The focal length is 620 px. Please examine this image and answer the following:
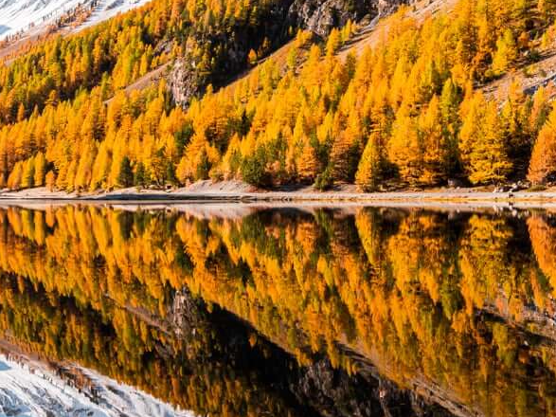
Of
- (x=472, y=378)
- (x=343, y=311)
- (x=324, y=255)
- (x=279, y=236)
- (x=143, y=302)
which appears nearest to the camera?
(x=472, y=378)

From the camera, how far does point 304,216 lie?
68465 mm

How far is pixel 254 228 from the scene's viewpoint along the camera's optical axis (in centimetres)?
5533

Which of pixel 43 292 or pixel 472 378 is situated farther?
pixel 43 292

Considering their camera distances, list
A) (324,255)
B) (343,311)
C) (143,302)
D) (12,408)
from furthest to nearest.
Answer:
(324,255), (143,302), (343,311), (12,408)

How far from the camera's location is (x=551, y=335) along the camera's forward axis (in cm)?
1610

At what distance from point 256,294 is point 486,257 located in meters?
12.4

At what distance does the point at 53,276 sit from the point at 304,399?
23.5 m

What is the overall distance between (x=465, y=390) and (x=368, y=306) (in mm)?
8140

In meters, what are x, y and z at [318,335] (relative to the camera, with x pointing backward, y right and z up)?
(-18.25, 1.24, -3.75)

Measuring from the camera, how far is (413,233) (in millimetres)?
43972

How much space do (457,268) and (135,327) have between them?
45.6ft

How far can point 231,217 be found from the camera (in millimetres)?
73321

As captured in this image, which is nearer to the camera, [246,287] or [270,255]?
[246,287]

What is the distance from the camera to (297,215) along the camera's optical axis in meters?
70.6

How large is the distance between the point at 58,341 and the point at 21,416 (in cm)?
620

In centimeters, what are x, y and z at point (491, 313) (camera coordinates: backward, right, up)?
(-1891, 675, -332)

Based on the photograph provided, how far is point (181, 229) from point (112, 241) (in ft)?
29.0

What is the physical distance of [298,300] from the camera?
76.1 ft

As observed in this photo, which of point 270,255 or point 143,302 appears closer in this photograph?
point 143,302

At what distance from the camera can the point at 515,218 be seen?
53154mm

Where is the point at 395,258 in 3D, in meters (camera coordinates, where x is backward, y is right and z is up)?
(-31.41, 6.10, -2.58)

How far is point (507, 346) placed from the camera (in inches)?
603
